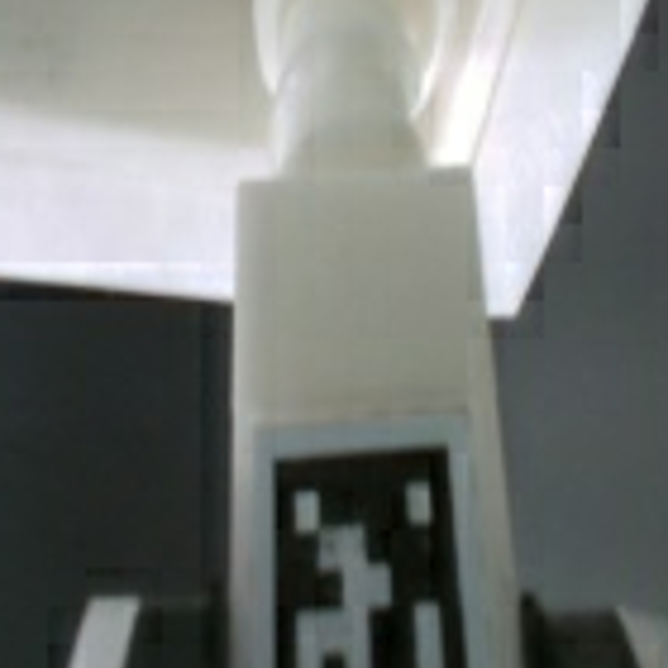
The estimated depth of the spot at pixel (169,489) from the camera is 24.9cm.
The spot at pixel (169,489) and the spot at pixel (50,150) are 12.7cm apart.
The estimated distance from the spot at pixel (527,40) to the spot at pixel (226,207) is 5.6cm.
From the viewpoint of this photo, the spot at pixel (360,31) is 10.0cm away.
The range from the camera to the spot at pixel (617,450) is 25.5cm.
